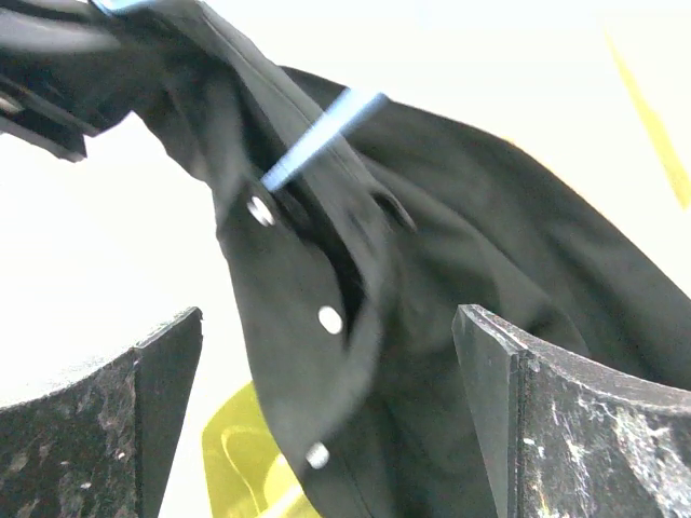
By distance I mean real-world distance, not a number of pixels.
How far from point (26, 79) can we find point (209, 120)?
0.090 meters

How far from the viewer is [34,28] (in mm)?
202

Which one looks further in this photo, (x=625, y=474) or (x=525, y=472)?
(x=525, y=472)

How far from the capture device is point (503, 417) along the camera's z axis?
108 millimetres

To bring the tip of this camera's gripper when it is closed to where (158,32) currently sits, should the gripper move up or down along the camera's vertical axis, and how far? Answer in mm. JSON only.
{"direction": "up", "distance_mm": 144}

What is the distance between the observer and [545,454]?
86 millimetres

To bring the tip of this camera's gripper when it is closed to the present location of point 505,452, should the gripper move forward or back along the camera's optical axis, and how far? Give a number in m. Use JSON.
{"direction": "back", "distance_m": 0.042}

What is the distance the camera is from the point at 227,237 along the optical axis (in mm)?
249

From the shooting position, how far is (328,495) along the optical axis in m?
0.229

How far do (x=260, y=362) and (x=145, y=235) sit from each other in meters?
0.509

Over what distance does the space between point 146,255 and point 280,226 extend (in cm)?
52.9

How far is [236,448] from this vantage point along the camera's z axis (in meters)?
0.679

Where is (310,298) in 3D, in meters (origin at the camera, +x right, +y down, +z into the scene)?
(-0.021, 0.021, 0.240)

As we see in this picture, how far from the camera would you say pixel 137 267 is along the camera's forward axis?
26.43 inches

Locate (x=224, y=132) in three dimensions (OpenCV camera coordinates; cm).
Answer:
(-7.2, -7.5, 24.7)

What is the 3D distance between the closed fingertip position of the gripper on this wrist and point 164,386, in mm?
57

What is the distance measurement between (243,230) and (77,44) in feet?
0.408

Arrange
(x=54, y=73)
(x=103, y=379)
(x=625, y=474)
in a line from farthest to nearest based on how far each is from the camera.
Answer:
(x=54, y=73) > (x=103, y=379) > (x=625, y=474)

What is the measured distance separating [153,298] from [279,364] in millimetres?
500

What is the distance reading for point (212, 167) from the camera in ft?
0.859

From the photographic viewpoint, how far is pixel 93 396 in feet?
0.278

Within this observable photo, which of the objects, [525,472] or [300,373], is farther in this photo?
[300,373]

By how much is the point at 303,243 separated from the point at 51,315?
0.596 meters

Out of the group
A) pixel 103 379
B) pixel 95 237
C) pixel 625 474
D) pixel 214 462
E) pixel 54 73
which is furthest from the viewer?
pixel 95 237

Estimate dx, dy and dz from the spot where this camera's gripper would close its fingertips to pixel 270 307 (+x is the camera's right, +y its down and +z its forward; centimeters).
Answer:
(-3.9, 0.9, 10.4)

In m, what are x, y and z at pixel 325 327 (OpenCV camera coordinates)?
(-0.012, 0.037, 0.237)
